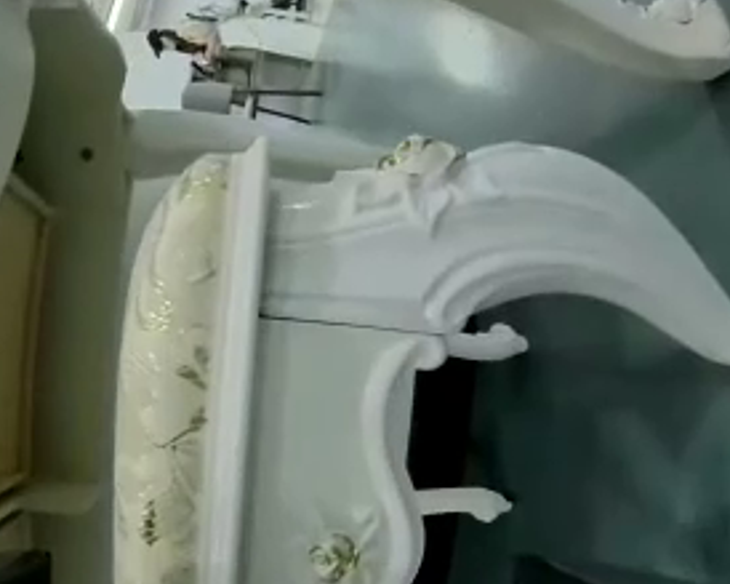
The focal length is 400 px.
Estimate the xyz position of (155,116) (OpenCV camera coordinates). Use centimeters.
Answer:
(-27.1, -25.1, 49.1)

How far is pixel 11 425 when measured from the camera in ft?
1.19

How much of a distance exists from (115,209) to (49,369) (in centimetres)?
24.4

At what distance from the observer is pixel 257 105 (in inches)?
93.54

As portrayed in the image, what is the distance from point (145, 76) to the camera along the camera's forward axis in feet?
10.60

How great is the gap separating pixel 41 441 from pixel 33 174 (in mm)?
379

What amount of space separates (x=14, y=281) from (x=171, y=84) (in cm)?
366.7

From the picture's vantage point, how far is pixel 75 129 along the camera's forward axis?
1.419 ft

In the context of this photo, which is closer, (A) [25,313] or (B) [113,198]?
(A) [25,313]

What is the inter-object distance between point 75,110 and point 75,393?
371 millimetres

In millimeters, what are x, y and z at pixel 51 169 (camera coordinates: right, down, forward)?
(-420, -190, 452)

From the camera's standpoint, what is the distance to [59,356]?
43.4 cm

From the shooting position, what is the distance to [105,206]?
0.49 metres

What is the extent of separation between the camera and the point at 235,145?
1.684ft

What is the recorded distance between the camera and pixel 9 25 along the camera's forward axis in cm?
14.3
